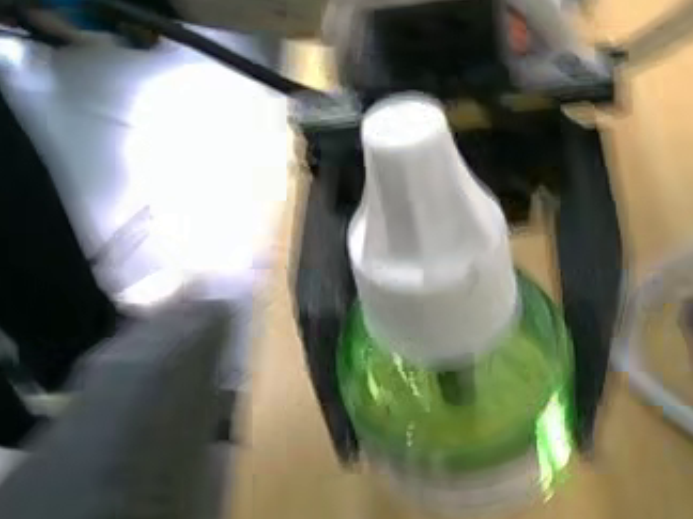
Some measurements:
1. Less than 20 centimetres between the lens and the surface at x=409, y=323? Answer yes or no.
Yes.
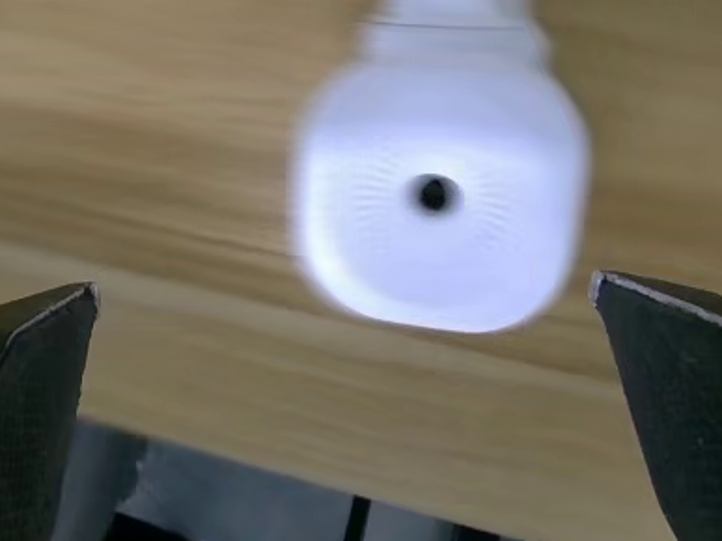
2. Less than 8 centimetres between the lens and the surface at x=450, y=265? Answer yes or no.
No.
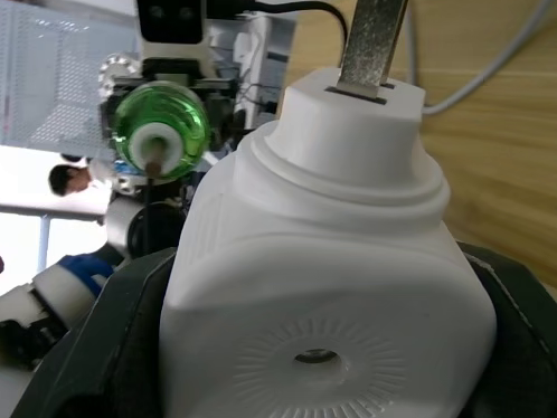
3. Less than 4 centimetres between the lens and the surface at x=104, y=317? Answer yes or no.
No.
